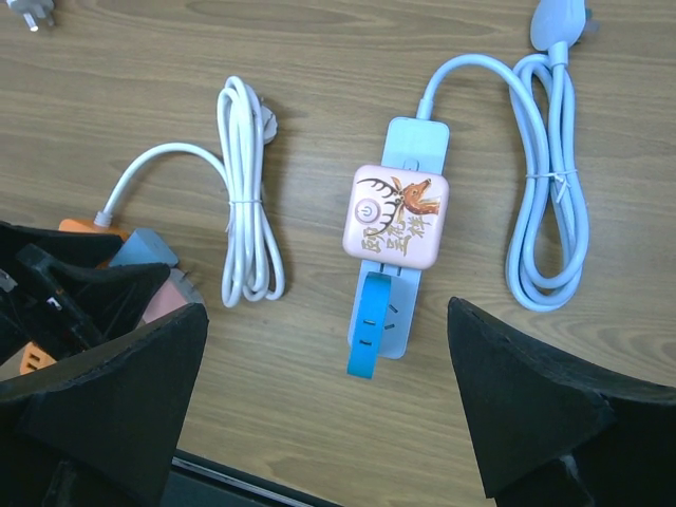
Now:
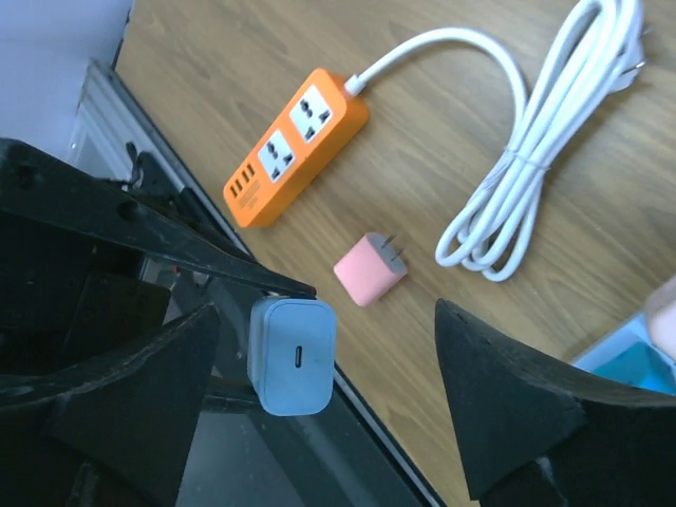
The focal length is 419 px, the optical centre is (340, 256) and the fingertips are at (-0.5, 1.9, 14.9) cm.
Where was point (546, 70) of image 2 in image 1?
[223, 144]
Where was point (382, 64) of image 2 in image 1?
[117, 192]
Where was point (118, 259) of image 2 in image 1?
out of view
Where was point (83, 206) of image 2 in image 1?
out of view
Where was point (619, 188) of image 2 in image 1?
[312, 193]
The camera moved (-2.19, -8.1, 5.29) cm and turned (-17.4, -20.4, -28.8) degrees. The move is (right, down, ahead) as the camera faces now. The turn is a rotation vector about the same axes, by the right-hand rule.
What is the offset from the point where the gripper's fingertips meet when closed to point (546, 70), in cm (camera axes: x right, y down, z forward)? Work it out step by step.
Same point in image 1: (223, 144)
Lens distortion: small
With the camera's turn undone = (223, 144) rotated by (17.4, 20.4, 28.8) degrees = (477, -15)
Shift in y = -15 - 70 = -85 px
Pixels from centre = -15 - 256 = -271 px
Depth = (focal length * move down - pixels from centre * move ahead) / shift = (419 * (-8.1) - (-271) * 5.29) / (-85) = (-3393.9 - (-1433.59)) / (-85) = -1960.31 / (-85) = 23.1 cm
Right of the camera: about 11.6 cm
Down from the camera: about -10.4 cm
Offset = (right, down, depth) - fingertips = (11.6, -10.4, 23.1) - (-0.5, 1.9, 14.9) = (12.1, -12.3, 8.2) cm
Is that point where the fingertips would close? no
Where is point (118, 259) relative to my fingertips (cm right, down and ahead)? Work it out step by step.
Same point in image 1: out of view, so can't triangulate
Estimated depth: about 18.4 cm
Right of the camera = (x - centre x) * depth / focal length = (118 - 340) * 18.4 / 419 = -9.7 cm
Down from the camera = (y - centre y) * depth / focal length = (259 - 256) * 18.4 / 419 = 0.1 cm
Offset = (right, down, depth) - fingertips = (-9.7, 0.1, 18.4) - (-0.5, 1.9, 14.9) = (-9.2, -1.8, 3.5) cm
Is that point where the fingertips would close? no
